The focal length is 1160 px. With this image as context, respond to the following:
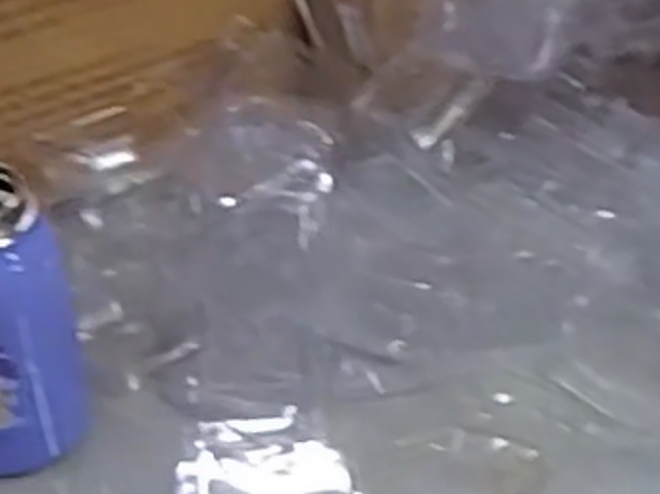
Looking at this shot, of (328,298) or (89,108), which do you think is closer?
(328,298)

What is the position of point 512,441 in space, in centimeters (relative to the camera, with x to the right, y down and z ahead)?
(9.6, 10.2, 59.9)

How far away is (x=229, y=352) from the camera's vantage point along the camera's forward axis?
63.4 centimetres

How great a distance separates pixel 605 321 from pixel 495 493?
0.15 meters

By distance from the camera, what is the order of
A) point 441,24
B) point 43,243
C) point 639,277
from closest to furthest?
point 43,243
point 639,277
point 441,24

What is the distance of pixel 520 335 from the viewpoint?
64.9 centimetres

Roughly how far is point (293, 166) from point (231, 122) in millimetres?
55

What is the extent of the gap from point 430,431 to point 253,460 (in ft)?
0.30

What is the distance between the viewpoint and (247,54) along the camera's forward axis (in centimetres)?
76.6

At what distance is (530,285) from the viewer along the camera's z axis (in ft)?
2.22

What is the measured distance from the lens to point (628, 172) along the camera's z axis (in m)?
0.77

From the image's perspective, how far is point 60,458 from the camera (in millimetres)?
589

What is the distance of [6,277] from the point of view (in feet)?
1.71

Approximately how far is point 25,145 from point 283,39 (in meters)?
0.17

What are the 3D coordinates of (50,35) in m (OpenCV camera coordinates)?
(-0.162, -0.124, 0.704)

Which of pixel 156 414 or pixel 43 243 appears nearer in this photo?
pixel 43 243

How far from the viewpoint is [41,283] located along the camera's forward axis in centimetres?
55.0

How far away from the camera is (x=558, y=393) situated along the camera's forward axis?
62.4cm

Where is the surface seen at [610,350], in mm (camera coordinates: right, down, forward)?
(162, 60, 654)

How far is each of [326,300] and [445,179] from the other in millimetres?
148

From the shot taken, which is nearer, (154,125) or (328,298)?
(328,298)

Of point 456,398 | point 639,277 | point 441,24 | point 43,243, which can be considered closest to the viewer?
point 43,243

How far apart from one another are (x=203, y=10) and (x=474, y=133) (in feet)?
0.62
